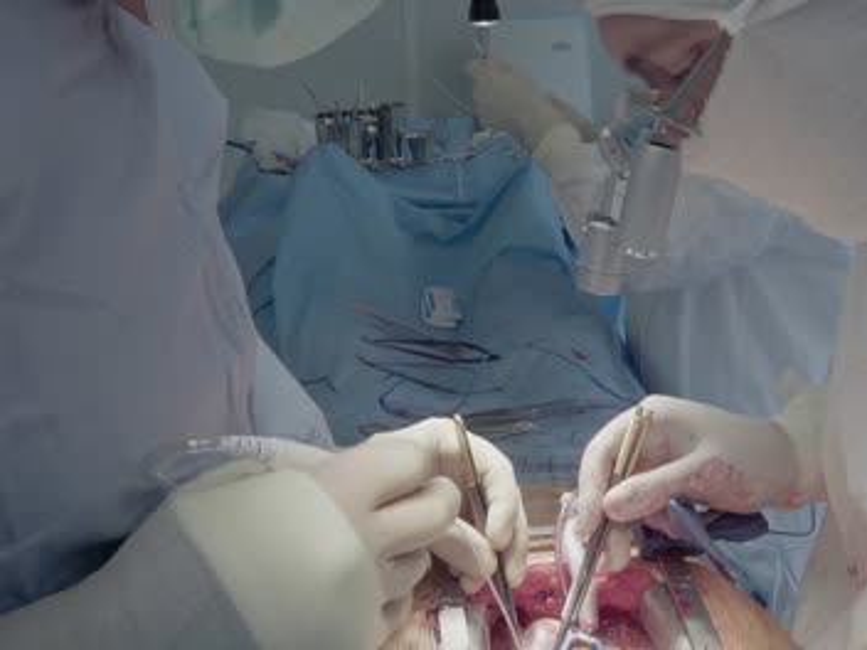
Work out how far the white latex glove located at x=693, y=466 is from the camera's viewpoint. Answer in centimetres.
117.5

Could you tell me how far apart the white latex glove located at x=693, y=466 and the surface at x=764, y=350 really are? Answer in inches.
22.7

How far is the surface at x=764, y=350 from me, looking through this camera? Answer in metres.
1.734

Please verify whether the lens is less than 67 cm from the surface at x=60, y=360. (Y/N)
N

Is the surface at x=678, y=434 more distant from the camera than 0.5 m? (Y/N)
Y

